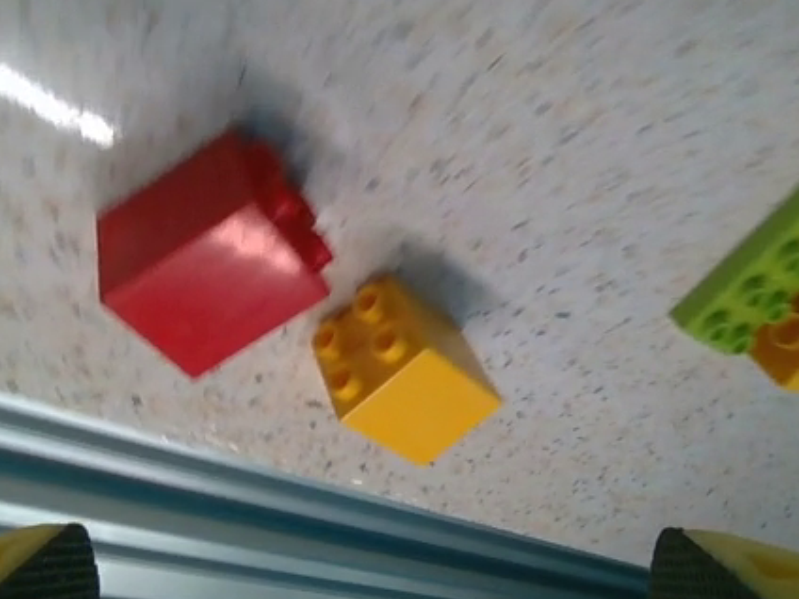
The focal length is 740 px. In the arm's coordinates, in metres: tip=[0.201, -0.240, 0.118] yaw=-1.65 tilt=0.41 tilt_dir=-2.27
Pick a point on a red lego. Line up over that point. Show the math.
Red lego: pixel (211, 274)
Where the gripper would land: (251, 238)
Error right in the picture ≈ -0.009 m
Error up in the picture ≈ -0.007 m
Picture right, in the arm's axes = (cos(yaw), sin(yaw)) = (cos(-1.65), sin(-1.65)) = (-0.079, -0.997)
Picture up, in the arm's axes = (-sin(yaw), cos(yaw)) = (0.997, -0.079)
Move = error right * picture right + error up * picture up = -0.009 * (-0.079, -0.997) + (-0.007) * (0.997, -0.079) = (-0.006, 0.010) m
Goal = tip + move = (0.201, -0.240) + (-0.006, 0.010) = (0.195, -0.230) m
Length of the move = sqrt((-0.006)^2 + 0.010^2) = 0.012 m
Already lined up (within 0.02 m)? 0.012 < 0.02, so yes
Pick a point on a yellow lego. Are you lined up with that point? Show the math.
Yellow lego: pixel (404, 372)
Where the gripper would land: (251, 238)
Error right in the picture ≈ 0.034 m
Error up in the picture ≈ -0.049 m
Picture right, in the arm's axes = (cos(yaw), sin(yaw)) = (cos(-1.65), sin(-1.65)) = (-0.079, -0.997)
Picture up, in the arm's axes = (-sin(yaw), cos(yaw)) = (0.997, -0.079)
Move = error right * picture right + error up * picture up = 0.034 * (-0.079, -0.997) + (-0.049) * (0.997, -0.079) = (-0.052, -0.030) m
Goal = tip + move = (0.201, -0.240) + (-0.052, -0.030) = (0.149, -0.270) m
Length of the move = sqrt((-0.052)^2 + (-0.030)^2) = 0.060 m
Lined up (within 0.02 m)? 0.060 >= 0.02, so no
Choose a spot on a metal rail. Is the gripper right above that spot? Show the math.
Metal rail: pixel (136, 468)
Where the gripper would land: (251, 238)
Error right in the picture ≈ -0.042 m
Error up in the picture ≈ -0.112 m
Picture right, in the arm's axes = (cos(yaw), sin(yaw)) = (cos(-1.65), sin(-1.65)) = (-0.079, -0.997)
Picture up, in the arm's axes = (-sin(yaw), cos(yaw)) = (0.997, -0.079)
Move = error right * picture right + error up * picture up = -0.042 * (-0.079, -0.997) + (-0.112) * (0.997, -0.079) = (-0.108, 0.051) m
Goal = tip + move = (0.201, -0.240) + (-0.108, 0.051) = (0.093, -0.189) m
Length of the move = sqrt((-0.108)^2 + 0.051^2) = 0.119 m
Lined up (within 0.02 m)? 0.119 >= 0.02, so no
